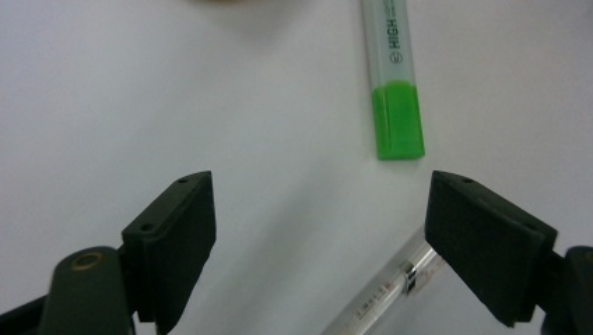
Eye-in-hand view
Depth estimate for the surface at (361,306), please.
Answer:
15.1 cm
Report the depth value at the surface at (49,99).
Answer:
17.6 cm
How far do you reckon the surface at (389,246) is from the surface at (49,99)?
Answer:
21.0 cm
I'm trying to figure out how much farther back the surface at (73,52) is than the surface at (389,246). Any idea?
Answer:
2.5 cm
